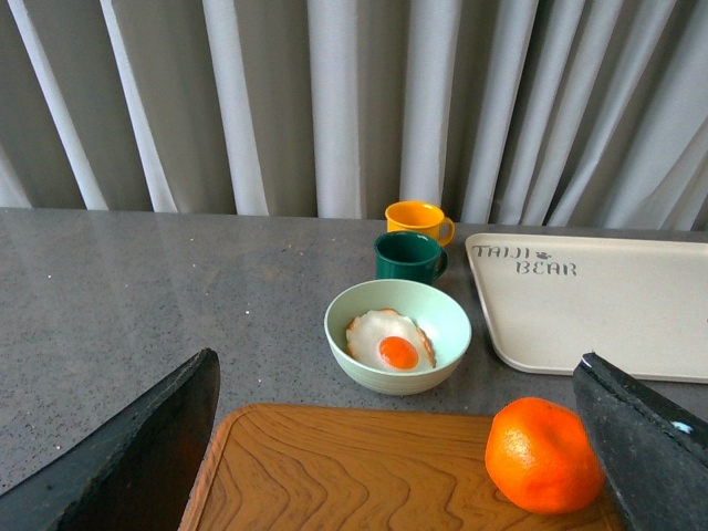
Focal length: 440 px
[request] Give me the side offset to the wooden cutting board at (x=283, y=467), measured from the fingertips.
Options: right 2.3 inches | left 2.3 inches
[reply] left 2.3 inches
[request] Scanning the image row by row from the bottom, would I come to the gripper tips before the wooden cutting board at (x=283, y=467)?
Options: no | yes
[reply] no
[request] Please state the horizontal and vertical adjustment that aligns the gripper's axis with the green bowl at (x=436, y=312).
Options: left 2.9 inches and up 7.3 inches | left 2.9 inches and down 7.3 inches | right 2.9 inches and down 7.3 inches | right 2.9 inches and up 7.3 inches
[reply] right 2.9 inches and down 7.3 inches
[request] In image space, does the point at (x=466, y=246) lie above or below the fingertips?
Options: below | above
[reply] above
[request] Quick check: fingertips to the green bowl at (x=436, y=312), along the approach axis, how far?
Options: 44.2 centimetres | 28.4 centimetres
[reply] 28.4 centimetres
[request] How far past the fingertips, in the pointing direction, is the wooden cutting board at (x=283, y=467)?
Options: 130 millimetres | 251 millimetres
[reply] 130 millimetres
